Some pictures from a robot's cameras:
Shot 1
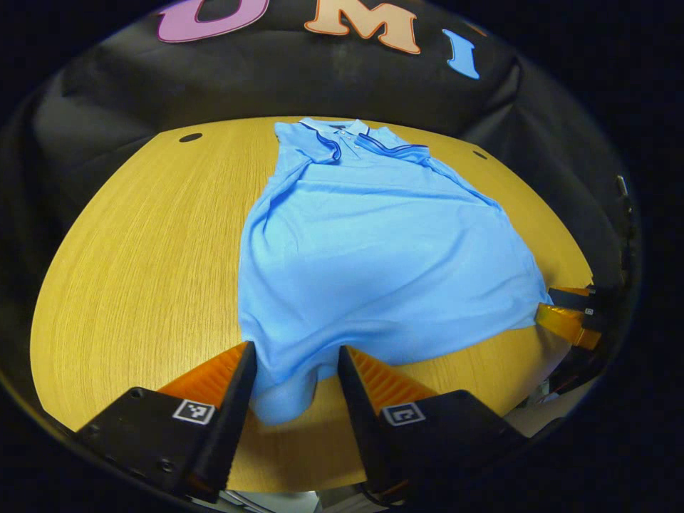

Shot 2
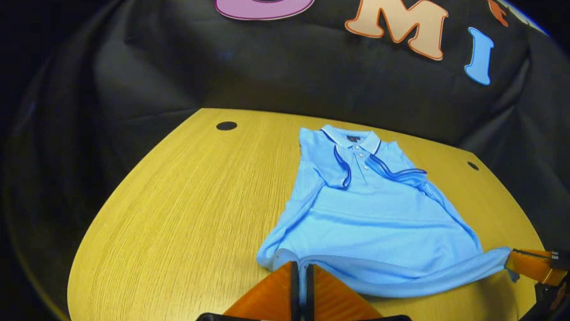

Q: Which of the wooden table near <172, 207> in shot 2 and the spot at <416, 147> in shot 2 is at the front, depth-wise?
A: The wooden table near <172, 207> in shot 2
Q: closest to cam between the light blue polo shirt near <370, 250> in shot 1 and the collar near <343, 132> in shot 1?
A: The light blue polo shirt
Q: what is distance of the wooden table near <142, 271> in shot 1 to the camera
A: Around 142 millimeters
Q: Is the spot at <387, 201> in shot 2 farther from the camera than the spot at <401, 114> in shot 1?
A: Nope
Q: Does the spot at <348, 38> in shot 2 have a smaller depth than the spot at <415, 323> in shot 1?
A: Nope
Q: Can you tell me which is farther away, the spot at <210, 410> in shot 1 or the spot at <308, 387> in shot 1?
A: The spot at <308, 387> in shot 1
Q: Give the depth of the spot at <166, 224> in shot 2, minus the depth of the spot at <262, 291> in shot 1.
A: 72 millimeters
